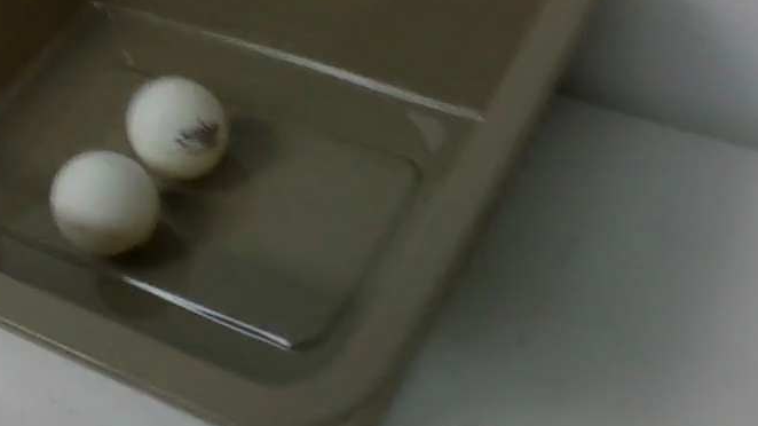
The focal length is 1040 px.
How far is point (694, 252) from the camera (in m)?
0.394
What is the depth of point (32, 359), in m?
0.405
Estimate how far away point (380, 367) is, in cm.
27.2
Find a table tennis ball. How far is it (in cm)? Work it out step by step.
Pixel: (172, 116)
Opposite edges: (177, 77), (177, 179)
Span in the image = 179 - 77 = 102 px
Actual span ~ 4.2 cm
Distance from the camera = focal length * actual span / span in the image = 1040 * 4.2 / 102 = 42.8 cm
